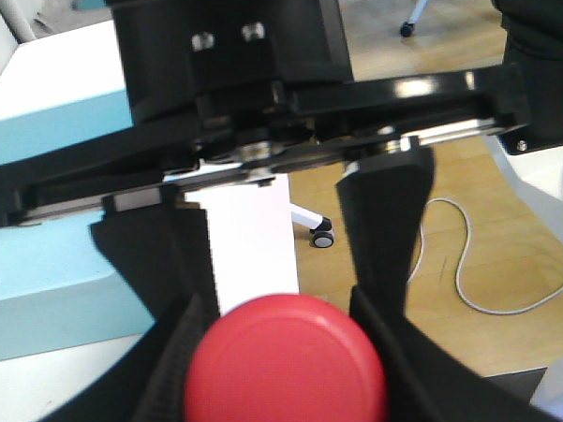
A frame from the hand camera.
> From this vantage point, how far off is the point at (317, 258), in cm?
127.6 centimeters
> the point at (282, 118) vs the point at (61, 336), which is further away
the point at (61, 336)
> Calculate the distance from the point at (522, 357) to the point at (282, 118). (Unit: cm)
110.2 centimeters
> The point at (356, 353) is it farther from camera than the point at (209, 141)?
no
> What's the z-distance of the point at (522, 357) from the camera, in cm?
102.4 centimeters
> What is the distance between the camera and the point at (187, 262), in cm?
13.9 centimeters
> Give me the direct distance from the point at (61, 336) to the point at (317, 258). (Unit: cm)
93.0 centimeters
